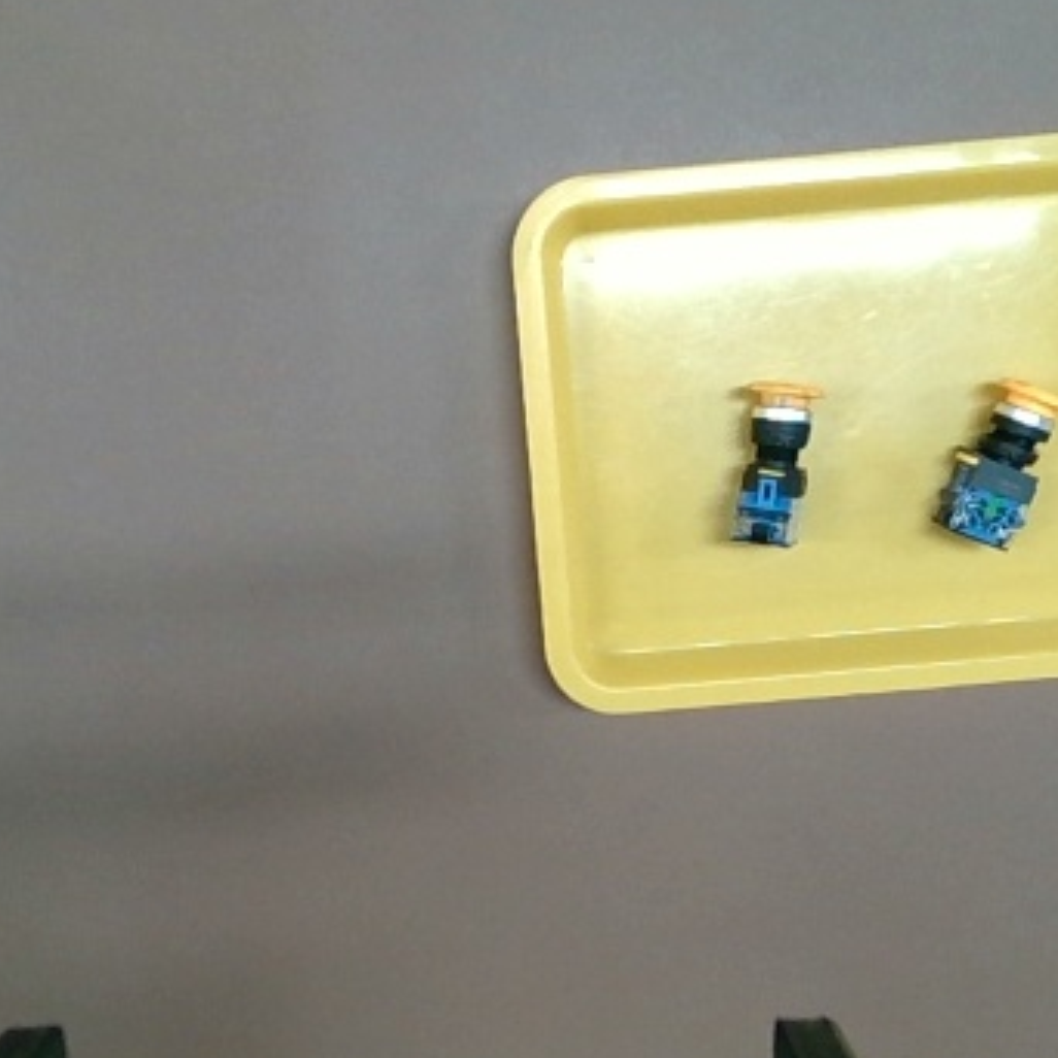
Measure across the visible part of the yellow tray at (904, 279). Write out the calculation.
Real span ~ 26.3 cm
Edge pixels: (856, 155), (901, 688)
Span in the image = sqrt((901 - 856)**2 + (688 - 155)**2) = 535 px
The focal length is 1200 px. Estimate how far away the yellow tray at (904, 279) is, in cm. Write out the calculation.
Distance from the camera = focal length * real span / span in the image = 1200 * 26.3 / 535 = 59.0 cm
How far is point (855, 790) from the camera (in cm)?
64.9
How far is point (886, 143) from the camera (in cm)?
57.8
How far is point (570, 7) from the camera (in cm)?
56.7
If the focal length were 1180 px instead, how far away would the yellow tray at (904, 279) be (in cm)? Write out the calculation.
Distance from the camera = focal length * real span / span in the image = 1180 * 26.3 / 535 = 58.0 cm
